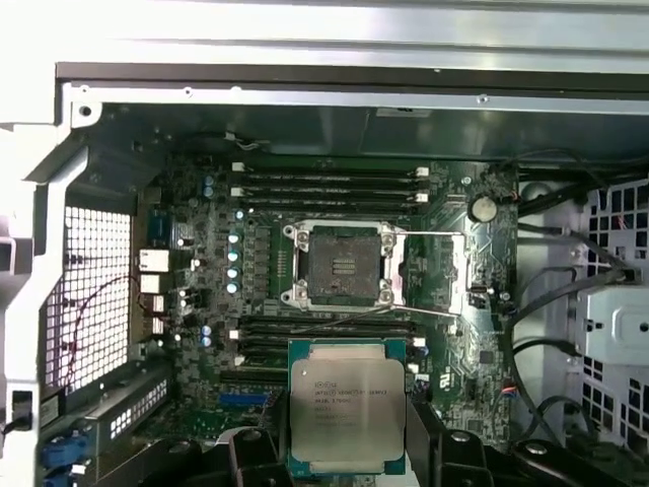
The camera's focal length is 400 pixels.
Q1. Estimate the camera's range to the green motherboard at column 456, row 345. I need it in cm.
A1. Maybe 33.5 cm.

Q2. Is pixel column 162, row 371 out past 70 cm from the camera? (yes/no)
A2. no

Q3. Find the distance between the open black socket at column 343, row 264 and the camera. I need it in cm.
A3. Around 33.5 cm.

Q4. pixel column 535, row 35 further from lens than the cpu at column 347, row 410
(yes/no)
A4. yes

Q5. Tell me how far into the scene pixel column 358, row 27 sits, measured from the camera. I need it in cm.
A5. 18.5 cm.

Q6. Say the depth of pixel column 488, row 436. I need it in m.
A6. About 0.334 m from the camera.

